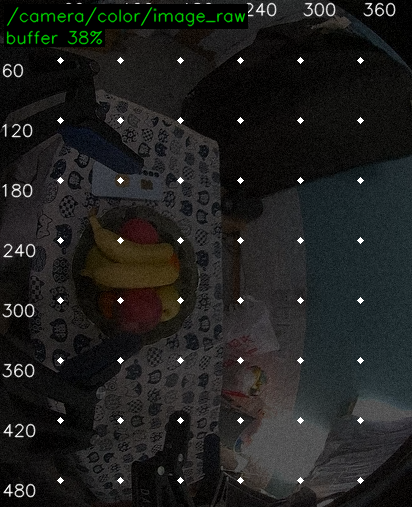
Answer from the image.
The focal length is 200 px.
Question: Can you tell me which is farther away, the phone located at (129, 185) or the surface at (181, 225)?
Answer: The surface at (181, 225).

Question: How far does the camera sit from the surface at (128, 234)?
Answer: 0.300 metres.

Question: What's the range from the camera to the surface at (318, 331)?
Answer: 0.685 metres.

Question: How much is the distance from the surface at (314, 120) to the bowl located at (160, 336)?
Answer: 0.731 metres.

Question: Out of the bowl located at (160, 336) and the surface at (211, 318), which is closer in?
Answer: The bowl located at (160, 336).

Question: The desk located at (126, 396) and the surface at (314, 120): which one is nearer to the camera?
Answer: The desk located at (126, 396).

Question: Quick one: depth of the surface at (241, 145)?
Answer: 0.632 metres.

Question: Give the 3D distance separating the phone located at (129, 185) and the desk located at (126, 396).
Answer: 0.425 metres.

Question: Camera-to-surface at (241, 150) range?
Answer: 0.663 metres.

